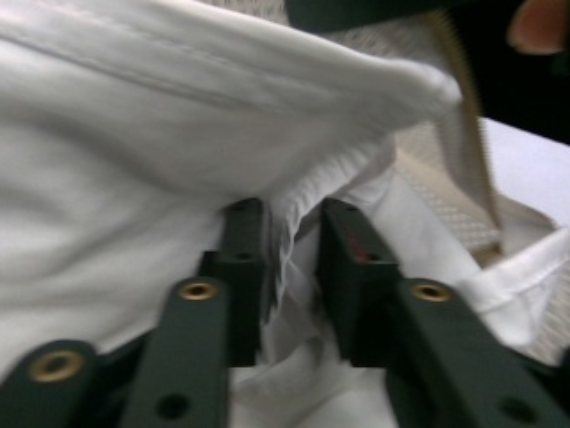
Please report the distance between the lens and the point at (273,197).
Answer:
121 millimeters.
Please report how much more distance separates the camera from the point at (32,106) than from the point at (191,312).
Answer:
27 millimeters.
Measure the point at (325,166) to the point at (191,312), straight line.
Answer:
64 millimeters.
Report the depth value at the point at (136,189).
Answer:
120 millimeters.
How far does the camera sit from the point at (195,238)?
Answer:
127 millimeters.
